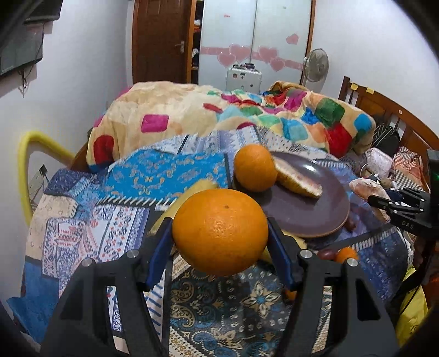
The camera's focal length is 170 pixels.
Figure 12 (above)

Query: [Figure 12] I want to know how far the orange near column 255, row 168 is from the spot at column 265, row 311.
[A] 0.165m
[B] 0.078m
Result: [A]
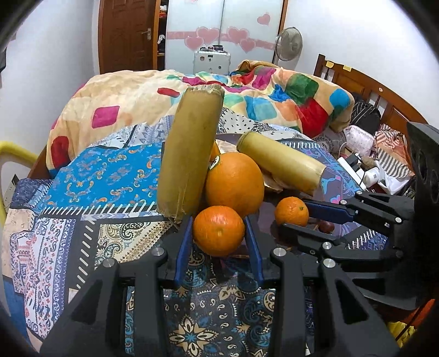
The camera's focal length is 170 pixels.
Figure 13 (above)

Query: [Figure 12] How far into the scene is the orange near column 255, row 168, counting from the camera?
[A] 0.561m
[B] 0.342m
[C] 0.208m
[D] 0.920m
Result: [C]
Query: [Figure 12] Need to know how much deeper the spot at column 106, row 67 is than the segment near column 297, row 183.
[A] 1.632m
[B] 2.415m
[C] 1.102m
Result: [C]
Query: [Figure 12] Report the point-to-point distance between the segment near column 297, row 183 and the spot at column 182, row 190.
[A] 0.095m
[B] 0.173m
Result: [B]
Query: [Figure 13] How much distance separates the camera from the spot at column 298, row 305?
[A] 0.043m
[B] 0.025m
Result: [A]
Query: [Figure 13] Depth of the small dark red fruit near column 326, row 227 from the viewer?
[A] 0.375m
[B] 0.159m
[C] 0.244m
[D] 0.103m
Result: [B]
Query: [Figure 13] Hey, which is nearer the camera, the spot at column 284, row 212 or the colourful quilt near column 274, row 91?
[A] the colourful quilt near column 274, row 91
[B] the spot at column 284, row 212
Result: [B]
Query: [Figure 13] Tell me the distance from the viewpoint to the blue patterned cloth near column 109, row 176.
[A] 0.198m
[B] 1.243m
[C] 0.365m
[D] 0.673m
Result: [A]
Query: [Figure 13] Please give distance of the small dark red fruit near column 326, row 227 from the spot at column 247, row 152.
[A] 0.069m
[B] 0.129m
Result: [B]
